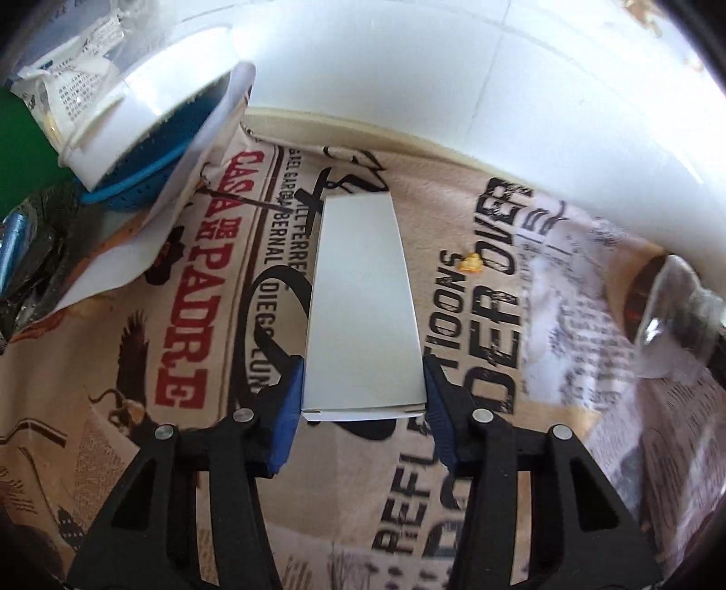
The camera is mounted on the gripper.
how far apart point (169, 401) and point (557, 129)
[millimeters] around 324 mm
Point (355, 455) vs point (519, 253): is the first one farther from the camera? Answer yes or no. no
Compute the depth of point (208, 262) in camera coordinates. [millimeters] around 173 mm
